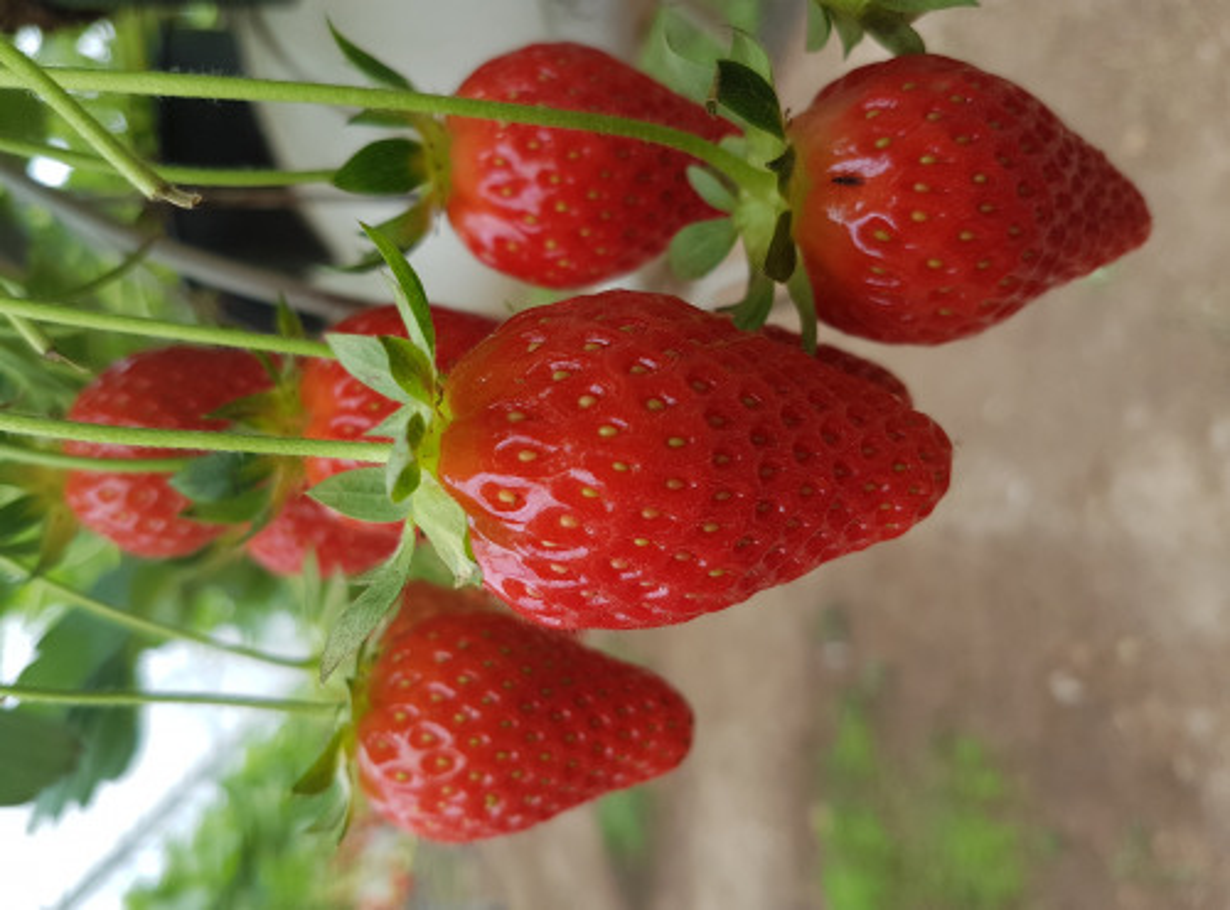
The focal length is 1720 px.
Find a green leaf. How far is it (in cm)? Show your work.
Location: (367, 608)
Opposite edges: (321, 680), (414, 537)
Size in pixels = sqrt((414 - 321)^2 + (680 - 537)^2) = 171 px
Physical size: about 1.7 cm
Depth = focal length * physical size / size in pixels = 1720 * 1.7 / 171 = 17.1 cm
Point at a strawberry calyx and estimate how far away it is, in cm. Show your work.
Location: (402, 470)
Opposite edges: (353, 657), (392, 239)
Size in pixels = sqrt((392 - 353)^2 + (657 - 239)^2) = 420 px
Physical size: about 4.1 cm
Depth = focal length * physical size / size in pixels = 1720 * 4.1 / 420 = 16.8 cm
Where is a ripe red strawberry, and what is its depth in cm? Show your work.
Location: (667, 463)
Opposite edges: (441, 453), (948, 468)
Size in pixels = sqrt((948 - 441)^2 + (468 - 453)^2) = 507 px
Physical size: about 5.0 cm
Depth = focal length * physical size / size in pixels = 1720 * 5.0 / 507 = 17.0 cm
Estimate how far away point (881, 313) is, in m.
0.198
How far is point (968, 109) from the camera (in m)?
0.188
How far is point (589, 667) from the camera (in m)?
0.215
